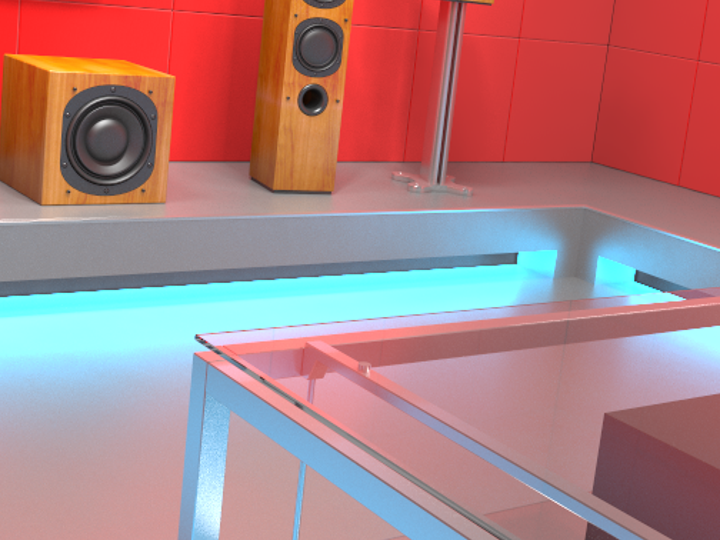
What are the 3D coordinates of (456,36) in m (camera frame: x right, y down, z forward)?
(0.32, -0.78, 4.17)

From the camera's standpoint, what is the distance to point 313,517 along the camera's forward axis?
231 cm

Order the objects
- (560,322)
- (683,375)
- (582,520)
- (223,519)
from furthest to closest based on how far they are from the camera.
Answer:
(223,519) > (560,322) > (683,375) > (582,520)

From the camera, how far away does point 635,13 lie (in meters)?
5.12

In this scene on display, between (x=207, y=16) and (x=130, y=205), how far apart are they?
0.94 metres

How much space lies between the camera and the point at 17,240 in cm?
321

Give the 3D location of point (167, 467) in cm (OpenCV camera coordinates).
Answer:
(-37, 38, 246)

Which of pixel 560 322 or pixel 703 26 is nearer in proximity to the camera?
pixel 560 322

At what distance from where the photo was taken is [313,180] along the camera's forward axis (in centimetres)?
397

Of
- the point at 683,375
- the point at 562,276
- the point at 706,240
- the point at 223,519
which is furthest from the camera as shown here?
the point at 562,276

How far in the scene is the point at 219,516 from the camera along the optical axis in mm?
1037

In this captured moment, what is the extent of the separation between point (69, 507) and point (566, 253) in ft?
7.97

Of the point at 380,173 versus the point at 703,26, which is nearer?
the point at 380,173

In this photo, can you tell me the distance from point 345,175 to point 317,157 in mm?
449

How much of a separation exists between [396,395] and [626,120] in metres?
4.47

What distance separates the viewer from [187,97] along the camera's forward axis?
4243mm

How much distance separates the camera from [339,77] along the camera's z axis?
12.8 feet

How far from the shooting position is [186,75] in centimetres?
422

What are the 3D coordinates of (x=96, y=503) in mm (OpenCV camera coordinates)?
(-463, 411, 2280)

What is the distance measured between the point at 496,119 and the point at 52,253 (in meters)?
2.26

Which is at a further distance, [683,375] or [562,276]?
[562,276]

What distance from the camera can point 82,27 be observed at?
13.1 ft

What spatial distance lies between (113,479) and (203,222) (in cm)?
122
